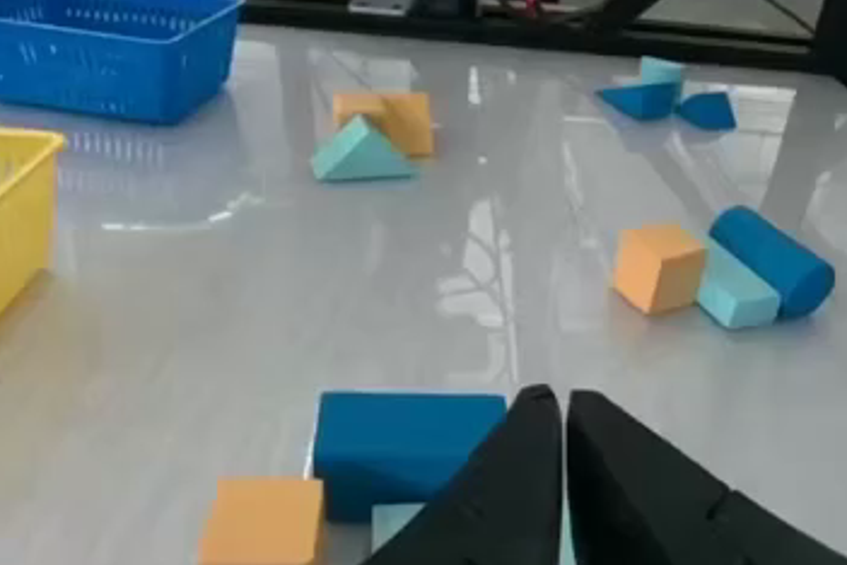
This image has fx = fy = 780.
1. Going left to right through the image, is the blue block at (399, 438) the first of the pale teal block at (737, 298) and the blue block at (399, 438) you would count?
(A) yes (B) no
(A)
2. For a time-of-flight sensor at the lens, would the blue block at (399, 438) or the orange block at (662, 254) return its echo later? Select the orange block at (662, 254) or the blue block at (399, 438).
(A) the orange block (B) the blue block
(A)
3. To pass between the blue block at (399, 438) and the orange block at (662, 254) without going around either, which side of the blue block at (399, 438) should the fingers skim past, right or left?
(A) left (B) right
(B)
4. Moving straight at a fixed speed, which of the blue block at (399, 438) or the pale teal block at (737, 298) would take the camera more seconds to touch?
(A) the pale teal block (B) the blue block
(A)
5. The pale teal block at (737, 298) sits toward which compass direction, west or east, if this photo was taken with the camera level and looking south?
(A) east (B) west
(B)
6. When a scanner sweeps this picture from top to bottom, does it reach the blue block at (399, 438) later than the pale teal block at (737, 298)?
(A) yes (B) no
(A)
